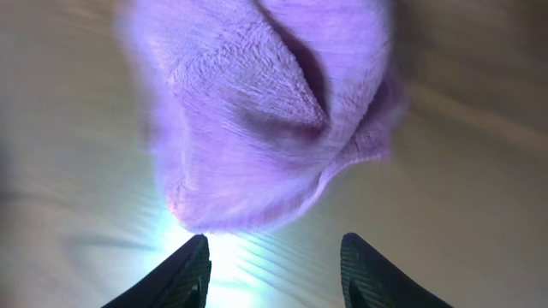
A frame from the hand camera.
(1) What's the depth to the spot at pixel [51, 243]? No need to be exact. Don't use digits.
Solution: Twenty-seven centimetres
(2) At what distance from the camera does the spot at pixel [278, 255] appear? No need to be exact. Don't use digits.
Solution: Twenty-three centimetres
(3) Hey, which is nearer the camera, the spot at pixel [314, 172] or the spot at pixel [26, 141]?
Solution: The spot at pixel [314, 172]
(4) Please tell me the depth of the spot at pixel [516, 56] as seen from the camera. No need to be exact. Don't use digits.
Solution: Nineteen centimetres
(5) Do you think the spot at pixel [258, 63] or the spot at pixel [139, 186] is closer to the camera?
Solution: The spot at pixel [258, 63]
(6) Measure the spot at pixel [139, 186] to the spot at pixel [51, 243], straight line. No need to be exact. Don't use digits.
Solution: Twelve centimetres
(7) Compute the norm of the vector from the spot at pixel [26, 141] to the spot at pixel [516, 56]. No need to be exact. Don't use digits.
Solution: Forty-two centimetres
